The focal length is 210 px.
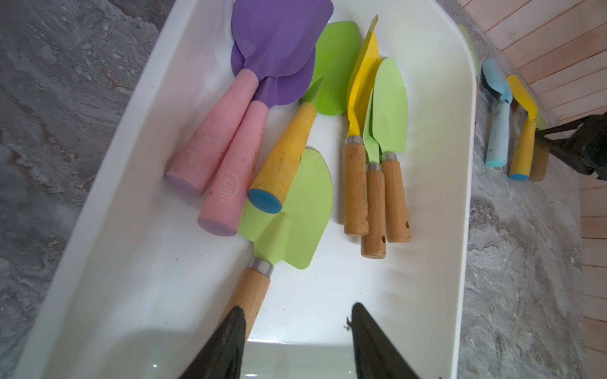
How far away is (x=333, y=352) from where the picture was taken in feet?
0.64

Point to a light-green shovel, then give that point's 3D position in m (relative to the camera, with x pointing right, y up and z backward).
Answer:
[288, 213], at (-0.008, -0.015, -0.169)

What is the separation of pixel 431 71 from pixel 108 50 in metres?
0.29

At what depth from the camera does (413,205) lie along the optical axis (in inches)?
8.82

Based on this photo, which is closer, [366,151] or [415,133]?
[366,151]

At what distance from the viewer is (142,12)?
0.15 metres

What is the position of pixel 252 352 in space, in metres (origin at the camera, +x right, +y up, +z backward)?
(-0.035, -0.115, -0.165)

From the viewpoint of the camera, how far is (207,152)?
13.7cm

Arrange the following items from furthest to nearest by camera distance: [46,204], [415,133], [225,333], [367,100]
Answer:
1. [415,133]
2. [367,100]
3. [46,204]
4. [225,333]

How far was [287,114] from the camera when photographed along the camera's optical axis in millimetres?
194

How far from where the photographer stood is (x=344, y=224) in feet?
0.64

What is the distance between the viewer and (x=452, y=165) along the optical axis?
0.668 feet

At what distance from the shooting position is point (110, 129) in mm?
140

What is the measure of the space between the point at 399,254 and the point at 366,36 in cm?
20.0

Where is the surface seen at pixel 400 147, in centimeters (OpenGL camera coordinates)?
(11.7, 5.0, -24.4)

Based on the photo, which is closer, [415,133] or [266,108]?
[266,108]

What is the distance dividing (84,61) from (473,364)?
0.51 meters

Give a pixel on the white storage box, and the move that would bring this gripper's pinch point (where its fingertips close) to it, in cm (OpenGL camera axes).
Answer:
(462, 229), offset (14.1, 2.1, -8.7)

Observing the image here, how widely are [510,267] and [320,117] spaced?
1.346ft
